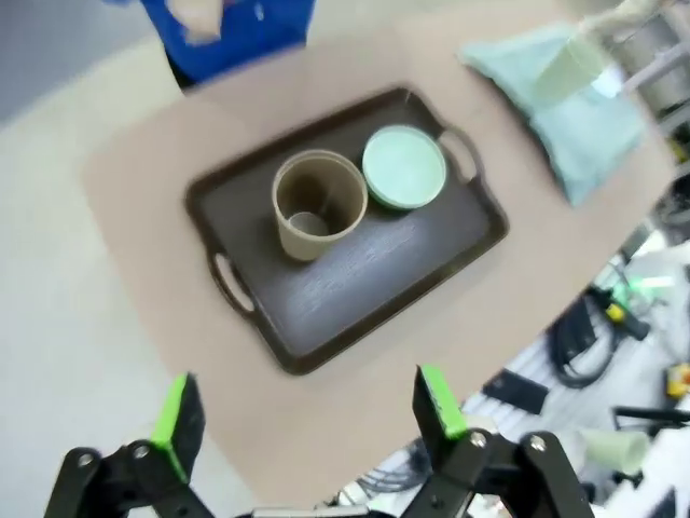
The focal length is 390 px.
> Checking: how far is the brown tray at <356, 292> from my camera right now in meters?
0.509
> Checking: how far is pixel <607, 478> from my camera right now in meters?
0.669
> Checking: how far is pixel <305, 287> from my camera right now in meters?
0.498
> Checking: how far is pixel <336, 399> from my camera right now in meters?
0.482
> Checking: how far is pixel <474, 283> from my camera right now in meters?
0.547
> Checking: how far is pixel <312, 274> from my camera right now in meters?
0.503
